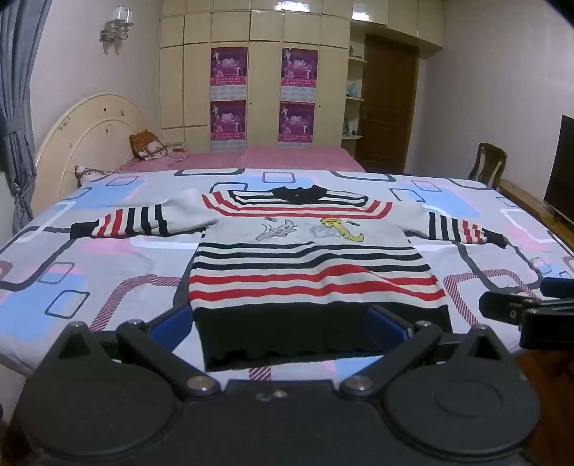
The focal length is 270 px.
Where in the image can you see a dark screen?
(559, 168)

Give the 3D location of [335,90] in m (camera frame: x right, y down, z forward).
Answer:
(0.603, -1.679, 2.534)

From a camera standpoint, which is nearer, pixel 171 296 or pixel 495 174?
pixel 171 296

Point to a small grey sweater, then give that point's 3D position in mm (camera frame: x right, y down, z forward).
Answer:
[308,265], at (46, 36, 442)

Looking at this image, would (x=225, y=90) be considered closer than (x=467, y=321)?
No

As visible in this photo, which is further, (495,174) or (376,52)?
(376,52)

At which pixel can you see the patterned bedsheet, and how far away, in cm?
(89, 280), 37.2 cm

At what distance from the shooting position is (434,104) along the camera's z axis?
2.704m

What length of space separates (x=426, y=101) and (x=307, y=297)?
12.225 feet

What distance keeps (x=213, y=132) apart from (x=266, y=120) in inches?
23.08

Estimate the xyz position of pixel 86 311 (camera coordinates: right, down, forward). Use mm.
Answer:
(-288, 101, 311)

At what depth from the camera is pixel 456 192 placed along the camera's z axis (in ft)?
2.831

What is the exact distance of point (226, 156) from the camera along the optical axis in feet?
6.962

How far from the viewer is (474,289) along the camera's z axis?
39.7cm

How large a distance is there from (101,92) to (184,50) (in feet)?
4.148

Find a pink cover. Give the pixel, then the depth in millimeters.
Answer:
[272, 157], 1993 millimeters

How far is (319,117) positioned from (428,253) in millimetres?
2616

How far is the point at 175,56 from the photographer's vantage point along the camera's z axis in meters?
2.142

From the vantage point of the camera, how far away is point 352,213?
63.1 cm

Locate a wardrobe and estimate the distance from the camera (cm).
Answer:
(250,72), 236.1 cm

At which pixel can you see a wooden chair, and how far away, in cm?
[488,161], 193.8 cm

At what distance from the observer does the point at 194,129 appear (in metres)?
2.620

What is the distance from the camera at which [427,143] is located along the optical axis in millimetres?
3027
